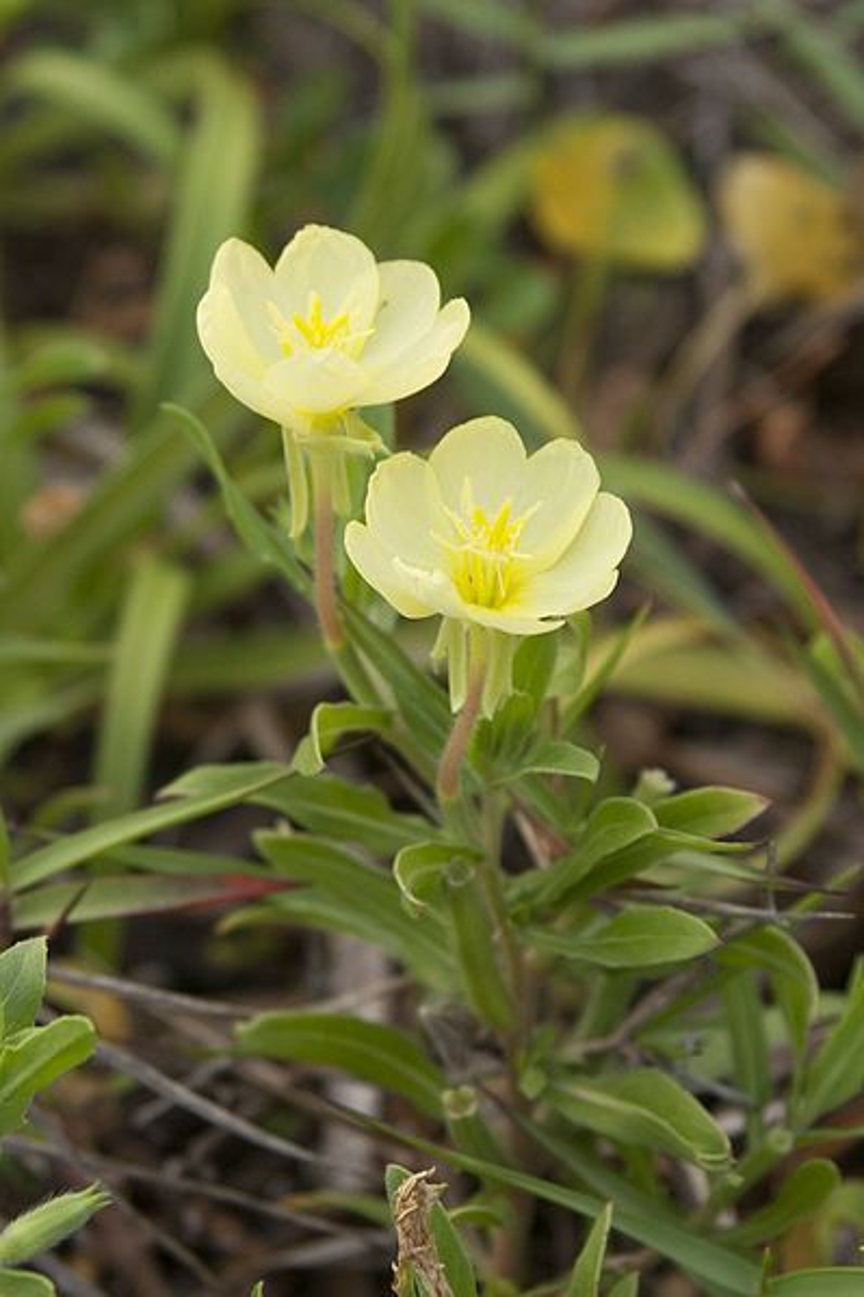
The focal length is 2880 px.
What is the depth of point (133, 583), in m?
0.59
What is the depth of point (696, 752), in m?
0.61
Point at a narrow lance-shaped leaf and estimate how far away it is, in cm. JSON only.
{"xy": [349, 1051], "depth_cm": 42.0}
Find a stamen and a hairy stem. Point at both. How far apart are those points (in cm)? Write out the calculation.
Stamen: pixel (486, 551), depth ≈ 36.0 cm
Hairy stem: pixel (325, 557), depth ≈ 37.9 cm
Offset in the image plane ≈ 2.1 cm
Depth offset = 37.9 − 36.0 = 1.9 cm
Straight-line distance = √(offset in the image plane² + depth offset²) = √(2.1² + 1.9²) = 2.8 cm
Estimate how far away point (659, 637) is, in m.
0.58
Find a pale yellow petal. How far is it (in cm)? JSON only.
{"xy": [464, 611], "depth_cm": 34.6}
